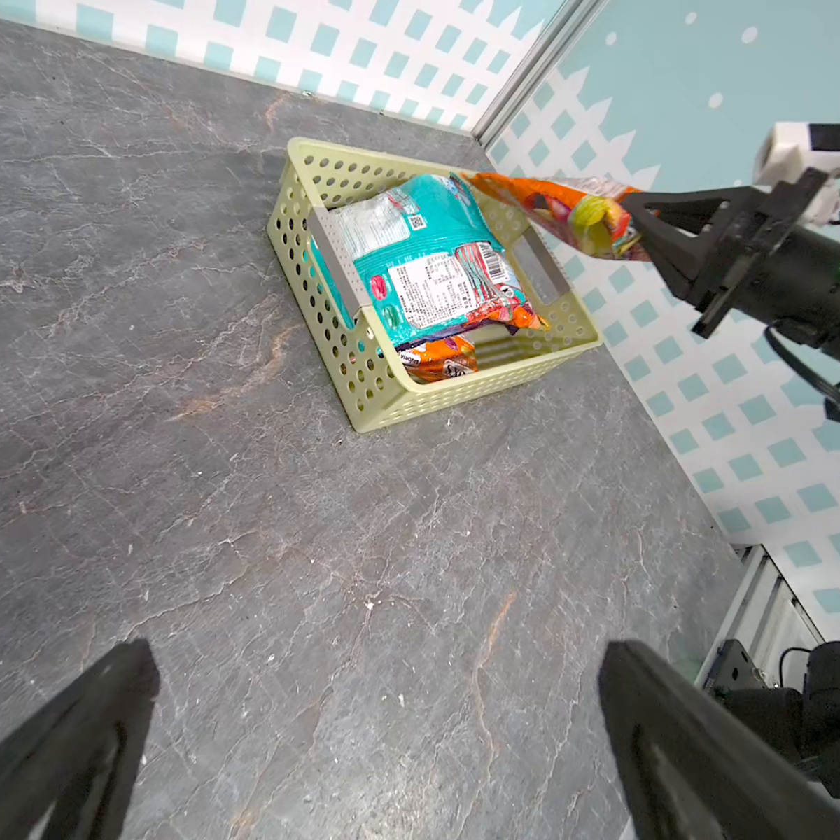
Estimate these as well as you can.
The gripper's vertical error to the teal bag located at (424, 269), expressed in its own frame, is 0.5 inches up.
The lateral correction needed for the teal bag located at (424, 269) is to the right.
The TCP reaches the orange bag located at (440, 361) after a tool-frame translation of 2.5 inches right, 2.6 inches down and 12.8 inches forward.
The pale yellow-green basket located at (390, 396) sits 9.1 inches from the gripper's fingertips.
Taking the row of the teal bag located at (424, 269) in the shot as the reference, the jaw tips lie below it.
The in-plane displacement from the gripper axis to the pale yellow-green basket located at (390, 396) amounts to 0.6 inches right and 2.0 inches down.
